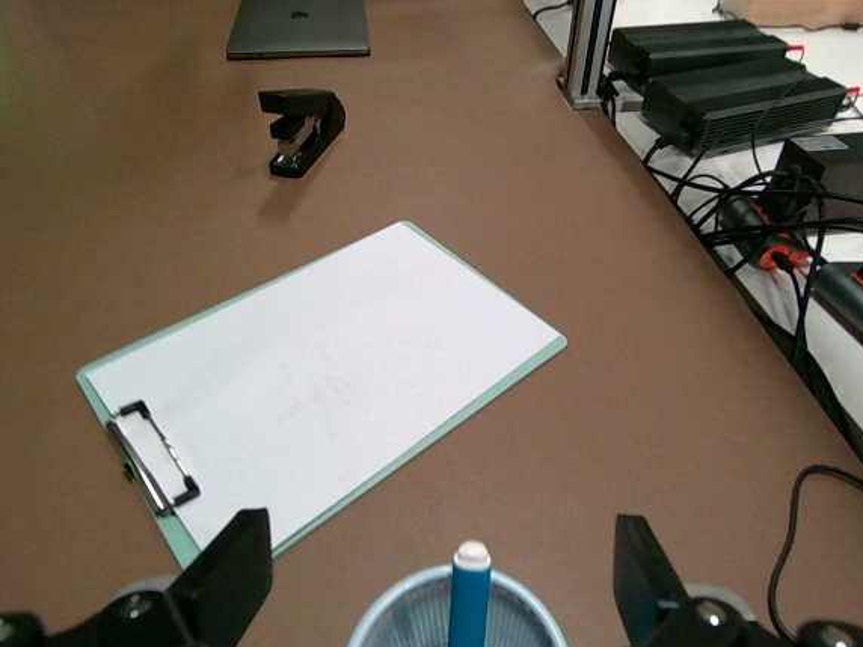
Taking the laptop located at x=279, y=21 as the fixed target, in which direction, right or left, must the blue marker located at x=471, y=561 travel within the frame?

left

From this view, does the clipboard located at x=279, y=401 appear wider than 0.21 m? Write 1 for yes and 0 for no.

1

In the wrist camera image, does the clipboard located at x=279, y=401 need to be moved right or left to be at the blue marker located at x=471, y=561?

right

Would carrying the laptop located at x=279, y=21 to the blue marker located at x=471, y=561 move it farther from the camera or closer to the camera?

closer

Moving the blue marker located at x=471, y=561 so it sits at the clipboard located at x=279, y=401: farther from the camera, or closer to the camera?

farther

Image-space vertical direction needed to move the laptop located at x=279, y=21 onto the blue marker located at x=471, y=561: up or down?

down

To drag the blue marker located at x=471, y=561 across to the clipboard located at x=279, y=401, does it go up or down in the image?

up

